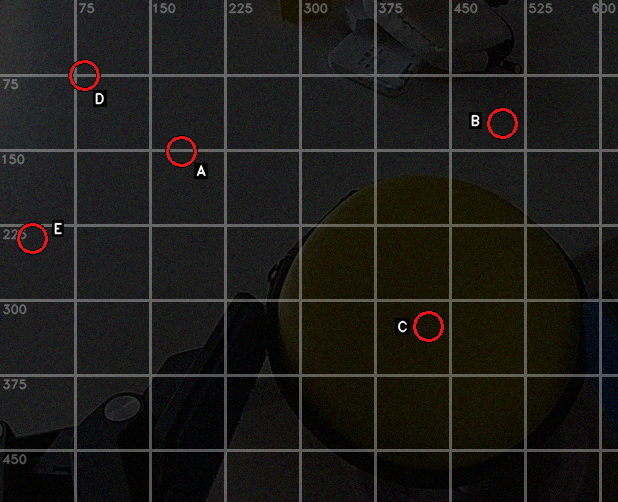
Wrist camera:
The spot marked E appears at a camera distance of 23.9 centimetres.
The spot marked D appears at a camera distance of 28.9 centimetres.
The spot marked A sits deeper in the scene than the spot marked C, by 14.9 centimetres.
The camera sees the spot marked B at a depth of 25.2 centimetres.
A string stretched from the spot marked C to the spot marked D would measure 27.5 centimetres.
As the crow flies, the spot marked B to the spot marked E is 25.4 centimetres.
